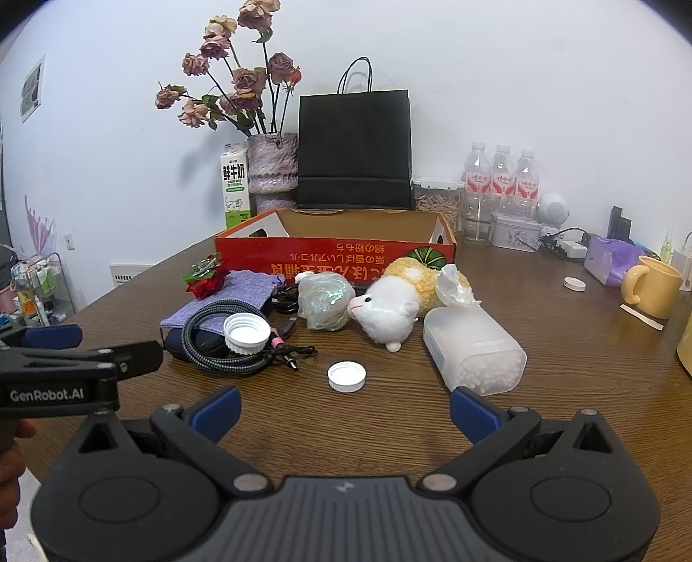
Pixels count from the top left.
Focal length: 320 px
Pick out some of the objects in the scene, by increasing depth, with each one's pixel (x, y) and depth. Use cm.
translucent plastic container: [469, 348], 23.1 cm
white plastic lid: [344, 377], 25.7 cm
white plastic lid: [244, 331], 27.0 cm
white plush toy: [388, 313], 28.5 cm
purple cloth: [254, 288], 35.8 cm
red cardboard box: [358, 245], 38.0 cm
white plastic lid: [575, 284], 43.1 cm
purple tissue pack: [608, 260], 43.5 cm
translucent plastic container: [443, 196], 64.0 cm
clear plastic bottle: [524, 202], 64.2 cm
clear plastic bottle: [503, 173], 64.4 cm
black paper bag: [354, 151], 64.5 cm
clear plastic bottle: [477, 177], 64.6 cm
milk carton: [234, 161], 72.9 cm

